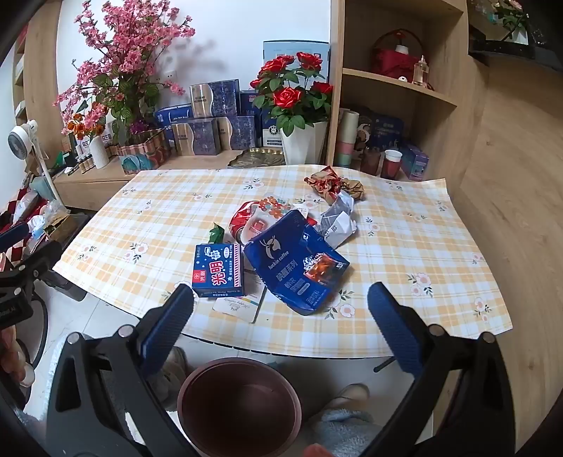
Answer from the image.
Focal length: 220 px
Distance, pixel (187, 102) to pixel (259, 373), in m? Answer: 1.206 m
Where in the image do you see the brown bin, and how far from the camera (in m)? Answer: (239, 404), 0.420 m
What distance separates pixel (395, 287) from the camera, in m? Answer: 0.365 m
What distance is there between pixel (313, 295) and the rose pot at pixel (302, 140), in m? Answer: 0.517 m
